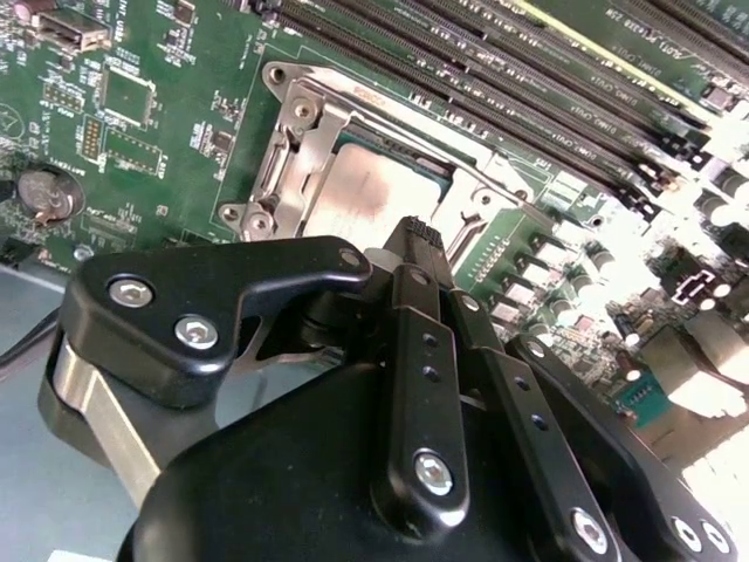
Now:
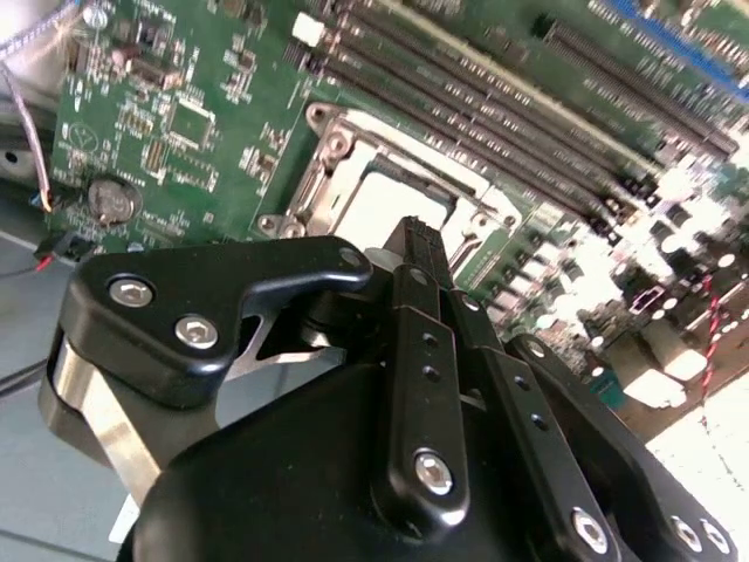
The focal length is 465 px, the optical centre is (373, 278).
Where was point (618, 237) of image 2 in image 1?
[655, 209]
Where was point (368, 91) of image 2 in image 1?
[334, 41]
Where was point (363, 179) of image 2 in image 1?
[336, 153]
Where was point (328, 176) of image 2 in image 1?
[294, 151]
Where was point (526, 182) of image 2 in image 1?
[537, 147]
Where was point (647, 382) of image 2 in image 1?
[697, 386]
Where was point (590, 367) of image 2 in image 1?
[623, 369]
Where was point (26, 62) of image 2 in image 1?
out of view
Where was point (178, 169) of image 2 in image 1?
[120, 153]
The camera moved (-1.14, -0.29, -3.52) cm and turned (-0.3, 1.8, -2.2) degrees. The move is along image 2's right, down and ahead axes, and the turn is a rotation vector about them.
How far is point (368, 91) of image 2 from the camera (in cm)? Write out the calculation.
In image 1: (334, 41)
Lens distortion: small
Without the rotation = (334, 41) rotated by (0.3, -1.8, 2.2) degrees = (328, 36)
Disparity in y = 36 - 91 = -55 px
Pixels from centre = 36 - 278 = -242 px
Depth = (focal length * move down - pixels from centre * move ahead) / disparity = (465 * (-0.29) - (-242) * (-3.52)) / (-55) = (-134.85 - 851.84) / (-55) = -986.69 / (-55) = 17.9 cm
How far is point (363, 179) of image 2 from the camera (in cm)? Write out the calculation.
In image 1: (336, 153)
Lens distortion: small
Without the rotation = (336, 153) rotated by (0.3, -1.8, 2.2) degrees = (326, 148)
Disparity in x = 326 - 363 = -37 px
Pixels from centre = 326 - 373 = -47 px
Depth = (focal length * move right - pixels from centre * move ahead) / disparity = (465 * (-1.14) - (-47) * (-3.52)) / (-37) = (-530.1 - 165.44) / (-37) = -695.54 / (-37) = 18.8 cm
